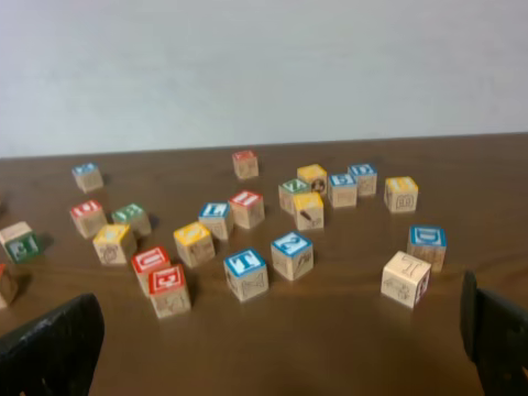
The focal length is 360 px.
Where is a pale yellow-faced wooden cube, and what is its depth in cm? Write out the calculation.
Pixel: (114, 241)
Endpoints: (94, 244), (135, 244)
Size in the image = 135 - 94 = 41 px
Actual size: about 4.1 cm
Distance from the camera = focal length * actual size / size in the image = 360 * 4.1 / 41 = 36.0 cm
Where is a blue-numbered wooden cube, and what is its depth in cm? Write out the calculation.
Pixel: (290, 248)
Endpoints: (292, 232), (292, 279)
Size in the image = 279 - 232 = 47 px
Actual size: about 4.5 cm
Distance from the camera = focal length * actual size / size in the image = 360 * 4.5 / 47 = 34.5 cm
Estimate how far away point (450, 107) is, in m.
0.583
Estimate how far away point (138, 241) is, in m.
0.412
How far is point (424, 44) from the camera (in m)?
0.535
